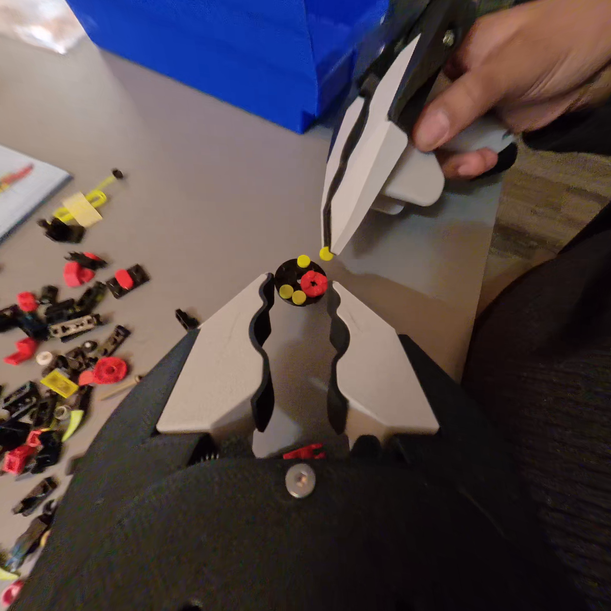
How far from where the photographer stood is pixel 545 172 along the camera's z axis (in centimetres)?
123.3

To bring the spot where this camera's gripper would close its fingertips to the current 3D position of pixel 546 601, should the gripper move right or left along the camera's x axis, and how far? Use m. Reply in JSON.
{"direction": "right", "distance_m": 0.035}

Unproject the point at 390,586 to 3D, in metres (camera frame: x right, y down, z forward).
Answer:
(0.013, 0.042, 0.038)

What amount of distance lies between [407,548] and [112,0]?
395mm

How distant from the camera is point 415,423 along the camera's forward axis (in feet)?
0.21

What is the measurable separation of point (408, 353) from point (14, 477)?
0.21 meters

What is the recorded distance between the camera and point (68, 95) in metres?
0.25

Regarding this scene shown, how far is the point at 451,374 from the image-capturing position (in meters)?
0.17

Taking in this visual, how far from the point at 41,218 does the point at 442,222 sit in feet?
1.05

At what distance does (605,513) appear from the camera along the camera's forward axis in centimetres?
9.4

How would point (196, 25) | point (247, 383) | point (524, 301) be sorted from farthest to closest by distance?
1. point (196, 25)
2. point (524, 301)
3. point (247, 383)

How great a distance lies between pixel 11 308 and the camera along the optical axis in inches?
6.61

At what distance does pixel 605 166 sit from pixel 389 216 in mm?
1852

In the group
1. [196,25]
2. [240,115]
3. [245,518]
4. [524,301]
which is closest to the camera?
[245,518]

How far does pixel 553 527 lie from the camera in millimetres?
98

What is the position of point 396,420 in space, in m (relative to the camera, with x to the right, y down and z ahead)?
(0.023, 0.029, 0.065)

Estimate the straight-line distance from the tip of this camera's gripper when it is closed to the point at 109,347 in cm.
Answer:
13.2

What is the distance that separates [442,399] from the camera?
70 mm

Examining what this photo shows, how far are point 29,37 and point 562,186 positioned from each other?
1.78 m

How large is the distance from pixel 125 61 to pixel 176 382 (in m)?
0.38

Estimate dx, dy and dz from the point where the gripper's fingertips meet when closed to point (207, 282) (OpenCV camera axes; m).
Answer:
(-0.071, -0.002, 0.033)

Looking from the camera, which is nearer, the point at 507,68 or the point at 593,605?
the point at 593,605

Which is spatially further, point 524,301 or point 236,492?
point 524,301

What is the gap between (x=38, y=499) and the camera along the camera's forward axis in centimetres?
13.3

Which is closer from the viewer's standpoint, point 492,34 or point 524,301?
point 492,34

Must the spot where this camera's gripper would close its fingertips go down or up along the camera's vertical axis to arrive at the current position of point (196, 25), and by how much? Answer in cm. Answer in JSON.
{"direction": "up", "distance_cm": 20.4}

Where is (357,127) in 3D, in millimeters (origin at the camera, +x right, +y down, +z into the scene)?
(31, -105, 152)
